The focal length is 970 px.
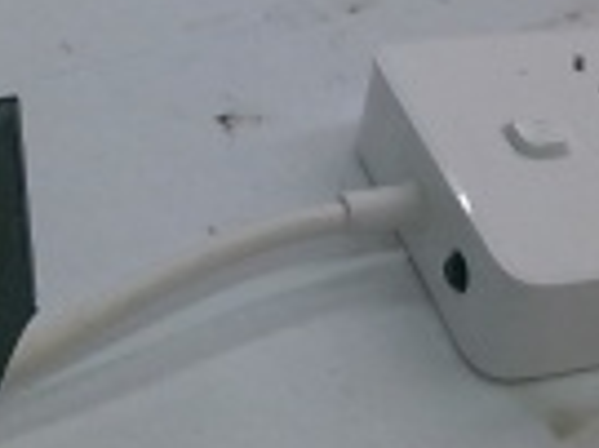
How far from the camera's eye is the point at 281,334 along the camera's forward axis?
212mm

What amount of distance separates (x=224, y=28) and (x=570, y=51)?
108 mm

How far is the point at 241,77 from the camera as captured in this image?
0.281 meters

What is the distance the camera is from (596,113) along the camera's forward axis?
23.3 centimetres

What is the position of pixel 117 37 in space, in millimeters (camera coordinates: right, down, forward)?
(-56, -57, 291)

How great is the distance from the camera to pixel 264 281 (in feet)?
0.733

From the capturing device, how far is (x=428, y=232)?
21.9 cm

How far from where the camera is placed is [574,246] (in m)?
0.197

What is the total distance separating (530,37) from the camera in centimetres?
25.6

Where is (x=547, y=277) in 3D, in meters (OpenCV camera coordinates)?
(0.048, 0.010, 0.190)

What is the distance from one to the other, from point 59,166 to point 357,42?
0.106 meters

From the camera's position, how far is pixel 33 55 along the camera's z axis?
0.281 metres

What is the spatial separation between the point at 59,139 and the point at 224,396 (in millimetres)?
93

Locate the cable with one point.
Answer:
[210,286]
